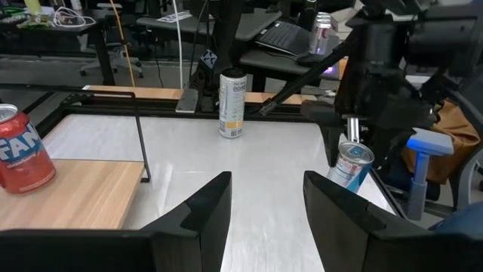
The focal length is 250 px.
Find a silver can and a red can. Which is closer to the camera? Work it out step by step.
Silver can: at (321, 32), depth ≈ 89.8 cm
Red can: at (27, 169), depth ≈ 33.2 cm
Comparison: 33.2 < 89.8
Closer to the camera: red can
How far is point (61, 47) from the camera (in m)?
2.709
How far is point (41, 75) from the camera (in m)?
2.452
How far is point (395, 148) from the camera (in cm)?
35.8
